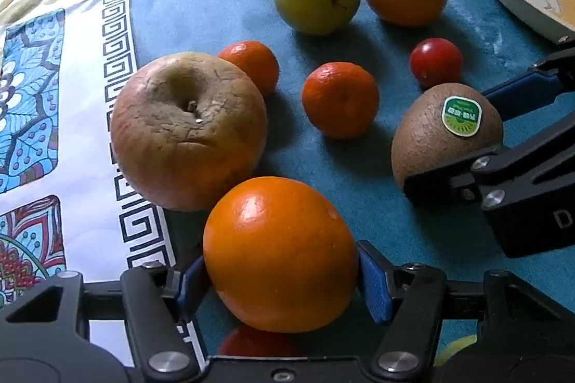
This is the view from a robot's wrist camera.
I'd like to know the width of the orange at (280, 253). Use cm. Leave out the unit.
5
The orange at (280, 253) to the cherry tomato at (436, 61), how far? Use cm. Leave out the unit.
15
Which one is closer to the lens, the teal cloth at (187, 14) or the cherry tomato at (436, 61), in this image?
cherry tomato
